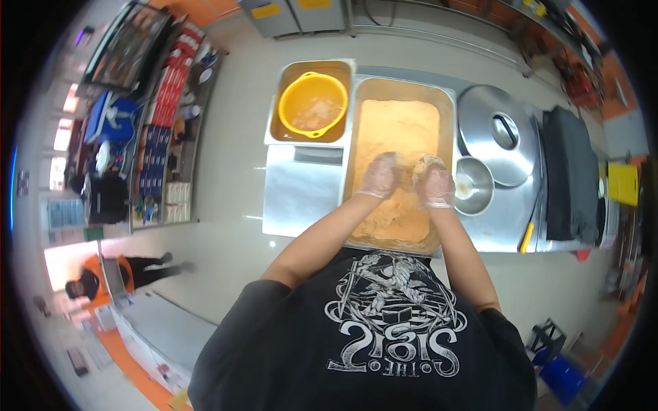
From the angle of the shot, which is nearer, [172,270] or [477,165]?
[477,165]

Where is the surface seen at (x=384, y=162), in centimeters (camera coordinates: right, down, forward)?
(11.6, -10.5, 46.2)

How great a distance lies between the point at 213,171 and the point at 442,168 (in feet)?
6.463

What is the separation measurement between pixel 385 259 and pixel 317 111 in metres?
0.507

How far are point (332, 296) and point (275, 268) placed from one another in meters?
0.161

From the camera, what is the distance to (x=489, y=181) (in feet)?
1.910

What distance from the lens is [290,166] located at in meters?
0.733

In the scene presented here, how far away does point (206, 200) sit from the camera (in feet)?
5.865

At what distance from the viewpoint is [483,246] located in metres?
0.651

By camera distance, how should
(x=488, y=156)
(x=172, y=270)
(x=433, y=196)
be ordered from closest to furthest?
(x=433, y=196) → (x=488, y=156) → (x=172, y=270)

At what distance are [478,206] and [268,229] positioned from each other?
0.771 m

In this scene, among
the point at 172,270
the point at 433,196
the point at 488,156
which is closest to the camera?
the point at 433,196

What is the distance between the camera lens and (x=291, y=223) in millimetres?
753

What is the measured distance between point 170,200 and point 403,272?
75.55 inches

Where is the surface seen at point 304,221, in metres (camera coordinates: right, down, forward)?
(-0.106, 0.047, 0.753)

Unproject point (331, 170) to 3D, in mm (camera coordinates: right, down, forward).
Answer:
(-10, -138, 747)

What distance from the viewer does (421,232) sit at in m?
0.670

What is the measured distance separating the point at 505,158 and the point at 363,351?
837 mm

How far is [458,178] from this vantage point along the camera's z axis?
661mm

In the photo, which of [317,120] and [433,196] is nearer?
[433,196]

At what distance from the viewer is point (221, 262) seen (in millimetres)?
1891

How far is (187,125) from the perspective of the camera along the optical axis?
1.625 metres

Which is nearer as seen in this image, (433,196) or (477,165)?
(433,196)
